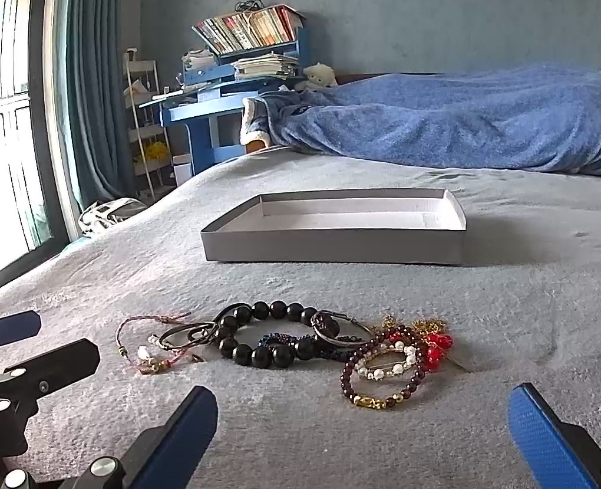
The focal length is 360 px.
How far apart are the surface at [590, 209] and the empty grey shallow box at [334, 246] in real space, point to point? A rough figure will do. 512mm
Say which is nearer to the lens: the empty grey shallow box at [334, 246] or the pearl pin at [152, 346]. the pearl pin
Depth estimate for the surface at [317, 5], please. A rough figure will do. 1760mm
